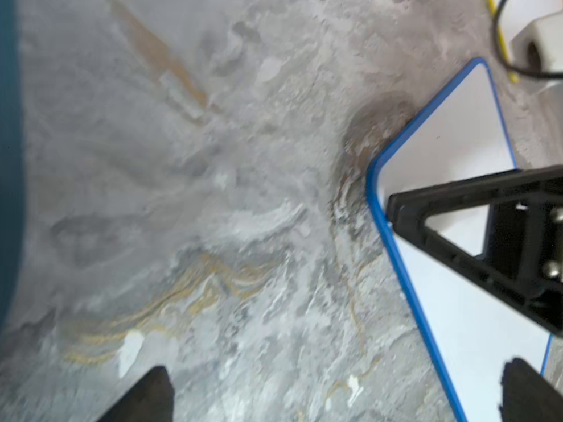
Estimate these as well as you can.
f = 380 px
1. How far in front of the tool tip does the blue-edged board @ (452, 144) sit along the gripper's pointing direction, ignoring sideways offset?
207 millimeters forward.
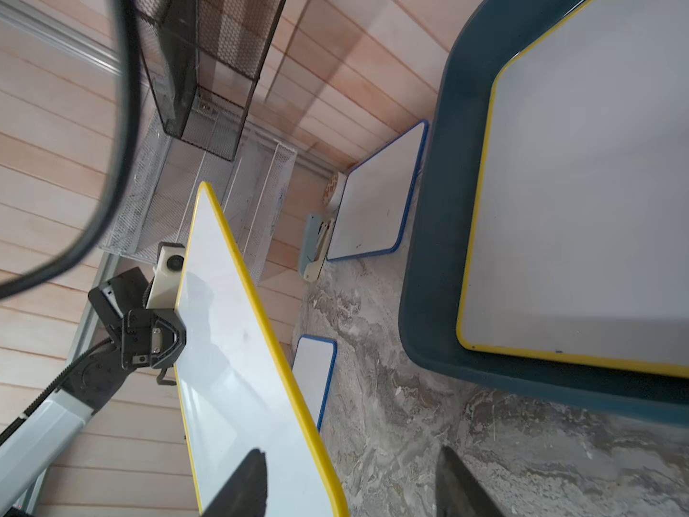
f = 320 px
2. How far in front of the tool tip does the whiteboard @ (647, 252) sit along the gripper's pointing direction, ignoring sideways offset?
134 millimeters forward.
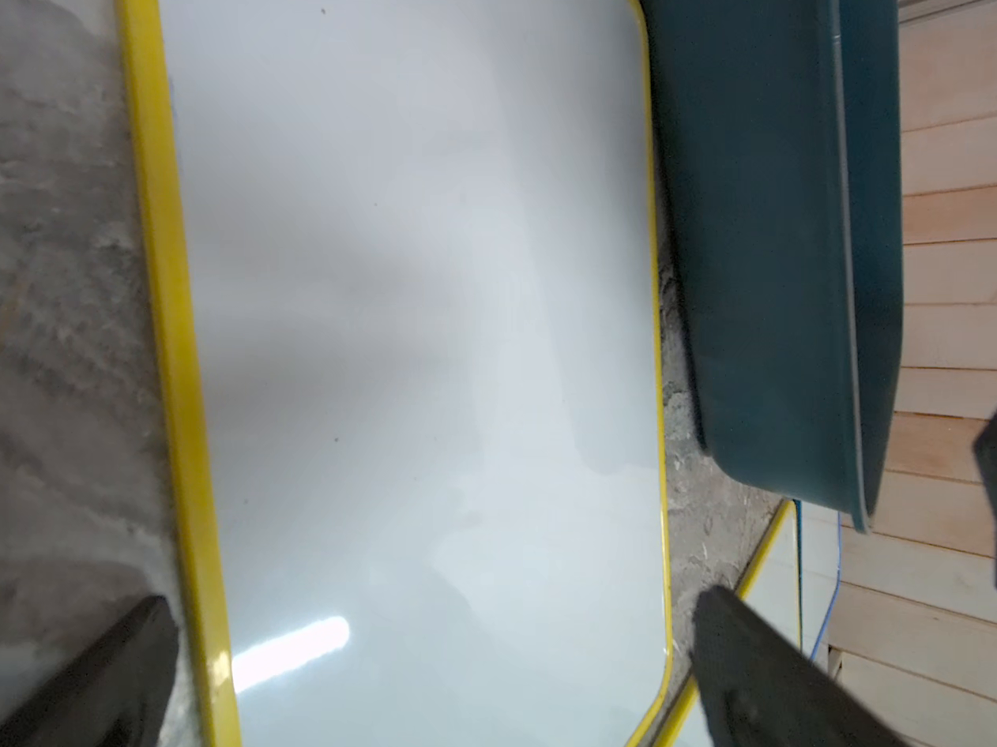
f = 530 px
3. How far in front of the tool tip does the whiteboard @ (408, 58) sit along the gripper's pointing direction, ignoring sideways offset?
86 millimeters forward.
